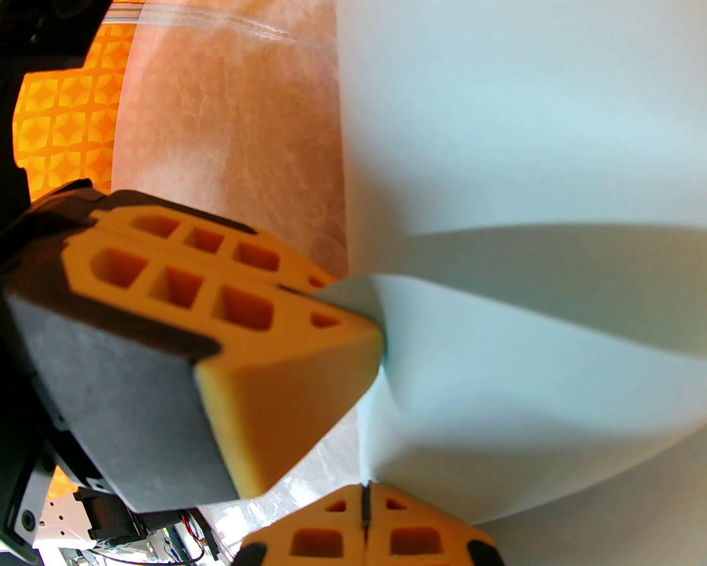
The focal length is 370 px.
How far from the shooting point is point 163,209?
7.5cm

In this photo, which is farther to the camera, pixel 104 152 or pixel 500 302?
pixel 104 152

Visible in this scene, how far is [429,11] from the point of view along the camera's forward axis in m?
0.057

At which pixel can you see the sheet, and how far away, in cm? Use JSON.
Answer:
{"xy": [525, 138], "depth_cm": 5.0}

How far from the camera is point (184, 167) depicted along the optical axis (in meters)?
0.173

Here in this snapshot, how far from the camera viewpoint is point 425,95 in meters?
0.062

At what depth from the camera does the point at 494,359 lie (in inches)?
2.40

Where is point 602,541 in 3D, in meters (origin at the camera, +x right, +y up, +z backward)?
(0.048, -0.047, -0.047)

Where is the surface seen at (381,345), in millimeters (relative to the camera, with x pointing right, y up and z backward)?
(5, -8, -74)

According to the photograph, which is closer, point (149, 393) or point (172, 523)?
point (149, 393)

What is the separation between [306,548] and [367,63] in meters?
0.109

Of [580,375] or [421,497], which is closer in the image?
[580,375]

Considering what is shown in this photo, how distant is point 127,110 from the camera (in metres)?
0.339

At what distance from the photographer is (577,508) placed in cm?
5.1

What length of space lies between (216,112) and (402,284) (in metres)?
0.125

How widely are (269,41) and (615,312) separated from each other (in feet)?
0.432

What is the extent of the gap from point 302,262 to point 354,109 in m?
0.037

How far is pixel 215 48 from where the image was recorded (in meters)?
0.137
